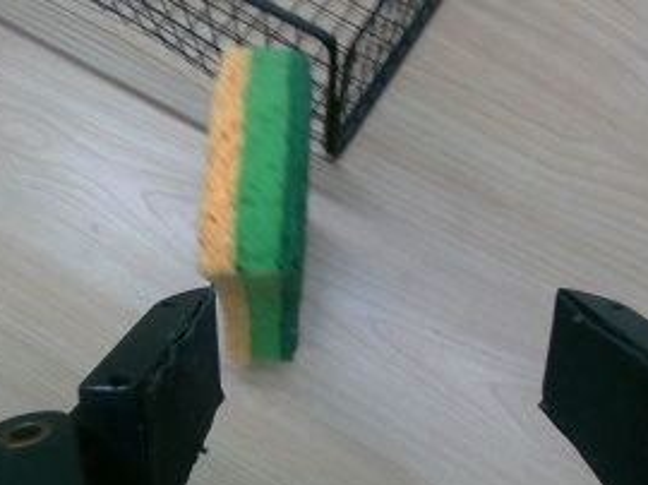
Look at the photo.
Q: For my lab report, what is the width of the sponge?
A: 0.026 m.
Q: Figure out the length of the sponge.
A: 0.103 m.
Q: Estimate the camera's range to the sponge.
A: 0.134 m.
